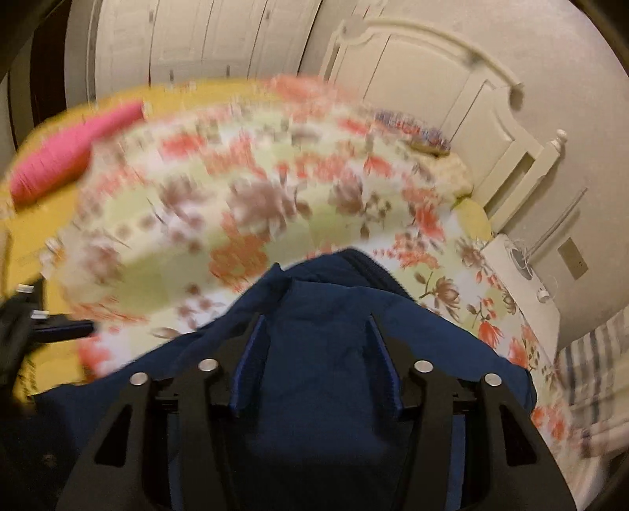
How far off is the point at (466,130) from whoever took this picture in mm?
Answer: 835 mm
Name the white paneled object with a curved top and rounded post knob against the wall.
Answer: A bed headboard
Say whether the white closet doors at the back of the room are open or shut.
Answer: Shut
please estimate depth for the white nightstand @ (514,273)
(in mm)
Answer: 691 mm
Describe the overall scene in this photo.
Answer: A bedroom is seen at a tilt, with a bed covered by a floral blanket over yellow bedding and a white headboard against a pale wall. Dark blue fabric fills the foreground between black gripper parts. White doors stand in the background, and striped fabric is visible at the right edge.
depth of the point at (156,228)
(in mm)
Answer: 207 mm
